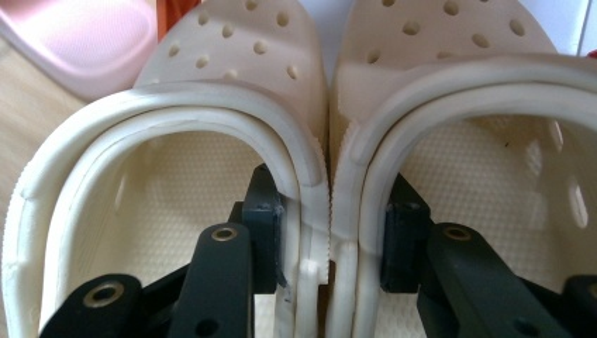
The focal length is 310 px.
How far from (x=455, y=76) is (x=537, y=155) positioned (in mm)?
100

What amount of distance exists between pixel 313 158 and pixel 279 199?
0.047ft

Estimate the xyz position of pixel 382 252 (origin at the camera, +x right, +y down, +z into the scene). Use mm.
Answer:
(23, 22, 82)

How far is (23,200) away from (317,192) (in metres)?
0.084

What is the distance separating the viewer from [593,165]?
96mm

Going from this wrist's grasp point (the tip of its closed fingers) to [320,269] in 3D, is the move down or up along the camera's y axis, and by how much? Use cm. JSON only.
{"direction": "down", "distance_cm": 2.0}

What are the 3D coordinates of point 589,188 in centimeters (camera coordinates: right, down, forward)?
(10.0, 0.6, 10.4)

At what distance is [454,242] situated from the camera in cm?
7.0

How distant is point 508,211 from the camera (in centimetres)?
13.3

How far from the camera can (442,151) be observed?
155 millimetres

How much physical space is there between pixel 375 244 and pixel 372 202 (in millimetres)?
12

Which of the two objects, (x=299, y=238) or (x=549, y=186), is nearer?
(x=299, y=238)

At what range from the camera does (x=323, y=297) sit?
90 mm

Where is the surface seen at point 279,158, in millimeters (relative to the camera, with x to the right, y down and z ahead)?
(-5, -3, 82)

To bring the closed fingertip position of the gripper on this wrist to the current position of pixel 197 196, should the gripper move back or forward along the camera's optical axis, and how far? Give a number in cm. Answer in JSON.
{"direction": "forward", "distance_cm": 4.7}

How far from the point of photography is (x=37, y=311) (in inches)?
3.81

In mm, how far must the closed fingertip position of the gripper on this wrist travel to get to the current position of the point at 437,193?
62

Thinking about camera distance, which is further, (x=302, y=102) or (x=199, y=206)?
(x=199, y=206)

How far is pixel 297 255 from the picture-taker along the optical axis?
85 mm

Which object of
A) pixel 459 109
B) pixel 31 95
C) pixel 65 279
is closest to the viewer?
pixel 459 109

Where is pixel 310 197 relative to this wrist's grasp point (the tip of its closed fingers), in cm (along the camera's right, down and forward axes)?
(-0.5, -0.1, -3.0)

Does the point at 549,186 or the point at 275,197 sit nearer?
the point at 275,197

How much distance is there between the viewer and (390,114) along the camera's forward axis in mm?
74

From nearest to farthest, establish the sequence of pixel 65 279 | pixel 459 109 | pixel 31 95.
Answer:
pixel 459 109 → pixel 65 279 → pixel 31 95

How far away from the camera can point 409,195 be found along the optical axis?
8.2 centimetres

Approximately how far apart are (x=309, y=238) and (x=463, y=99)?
52 mm

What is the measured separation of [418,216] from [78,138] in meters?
0.092
